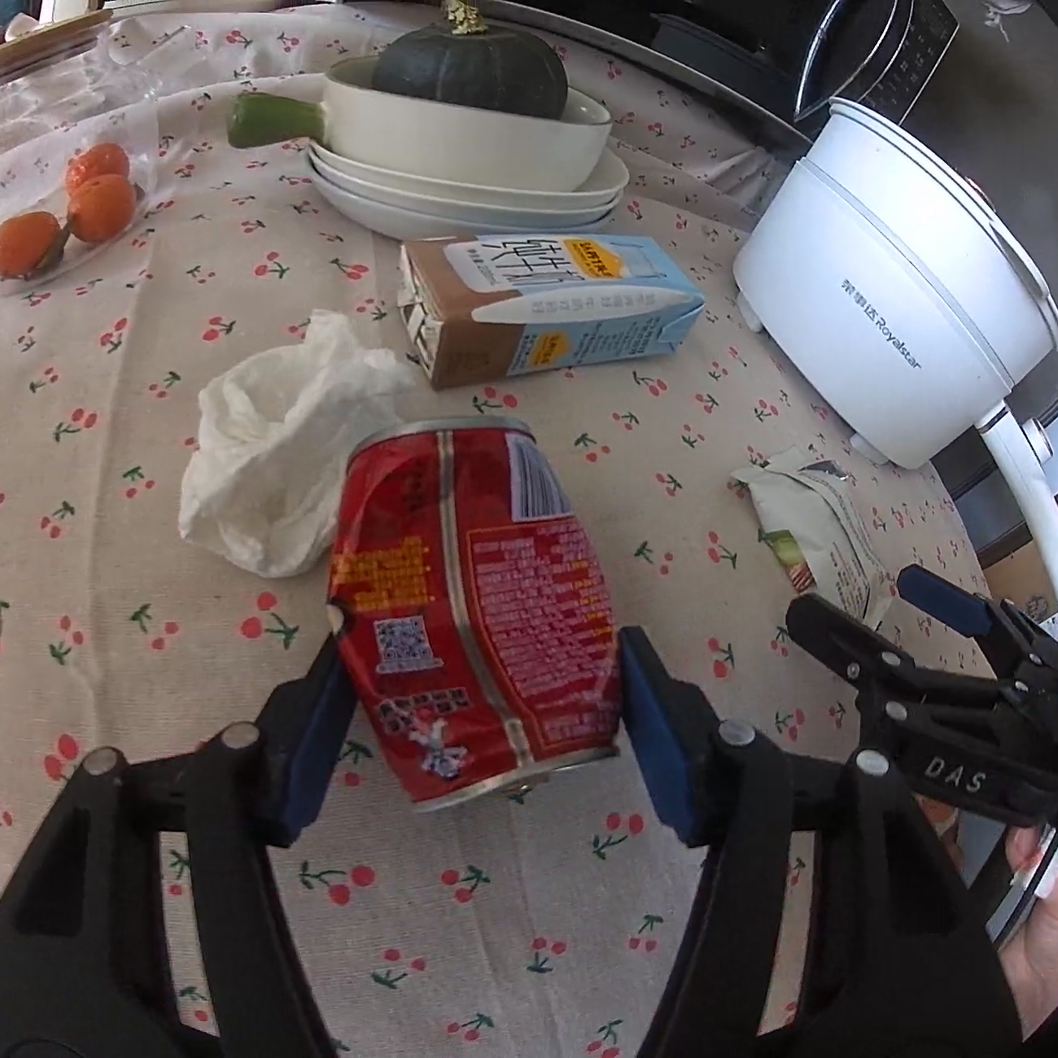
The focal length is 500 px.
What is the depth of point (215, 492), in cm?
10.2
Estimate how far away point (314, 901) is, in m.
0.09
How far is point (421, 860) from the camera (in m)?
0.10
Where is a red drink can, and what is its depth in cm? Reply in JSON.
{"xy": [468, 589], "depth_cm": 9.8}
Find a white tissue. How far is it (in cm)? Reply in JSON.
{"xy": [283, 420], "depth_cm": 11.6}
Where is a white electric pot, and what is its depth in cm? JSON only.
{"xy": [880, 269], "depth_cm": 18.2}
